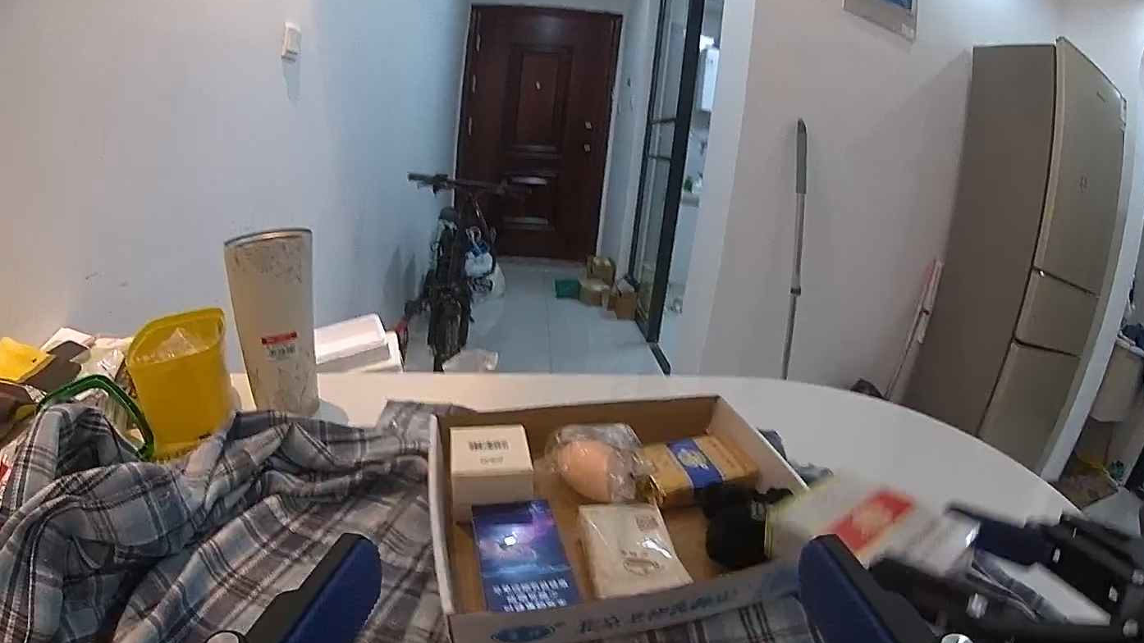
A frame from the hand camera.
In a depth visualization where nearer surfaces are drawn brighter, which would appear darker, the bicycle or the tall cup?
the bicycle
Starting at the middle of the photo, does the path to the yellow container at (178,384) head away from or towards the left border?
towards
